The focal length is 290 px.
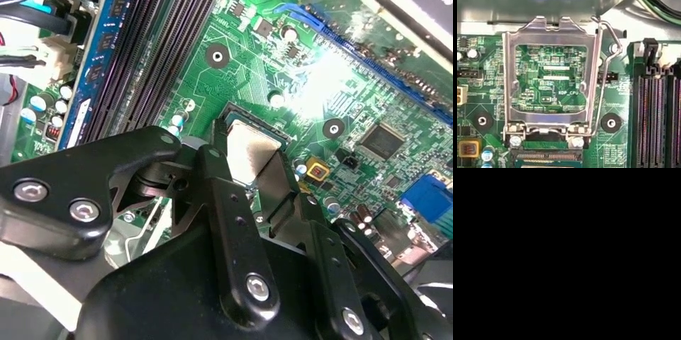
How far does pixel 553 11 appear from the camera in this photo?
0.459ft

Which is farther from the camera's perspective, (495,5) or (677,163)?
(677,163)

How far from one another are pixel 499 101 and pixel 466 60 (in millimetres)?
31

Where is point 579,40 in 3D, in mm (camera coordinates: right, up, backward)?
(5, 21, -141)

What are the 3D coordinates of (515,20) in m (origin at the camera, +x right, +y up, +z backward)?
(-0.031, 0.037, -0.163)

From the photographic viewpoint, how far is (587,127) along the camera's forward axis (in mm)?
167

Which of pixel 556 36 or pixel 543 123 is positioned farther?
pixel 543 123

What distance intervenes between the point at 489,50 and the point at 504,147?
0.189 feet

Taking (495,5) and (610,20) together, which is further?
(610,20)

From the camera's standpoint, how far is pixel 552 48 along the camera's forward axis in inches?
6.62

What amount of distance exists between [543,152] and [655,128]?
6.8 centimetres

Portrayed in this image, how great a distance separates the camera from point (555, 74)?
0.17 meters

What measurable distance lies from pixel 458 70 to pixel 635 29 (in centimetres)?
11.1

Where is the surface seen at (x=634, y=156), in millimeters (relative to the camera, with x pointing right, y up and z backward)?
(39, -43, -176)

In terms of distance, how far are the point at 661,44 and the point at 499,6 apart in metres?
0.10

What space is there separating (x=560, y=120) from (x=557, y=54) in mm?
39

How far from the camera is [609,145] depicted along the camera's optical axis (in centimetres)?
17.6

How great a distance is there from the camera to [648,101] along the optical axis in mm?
175

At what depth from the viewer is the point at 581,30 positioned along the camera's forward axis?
0.457 feet

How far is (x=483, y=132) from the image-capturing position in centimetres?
16.4

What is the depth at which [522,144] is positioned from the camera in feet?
0.53
